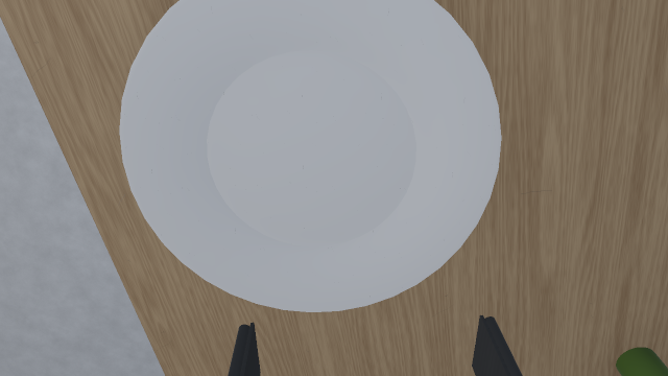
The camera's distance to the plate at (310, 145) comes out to 32.3 centimeters.
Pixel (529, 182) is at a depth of 33.9 centimeters.
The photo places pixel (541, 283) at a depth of 37.9 centimeters.
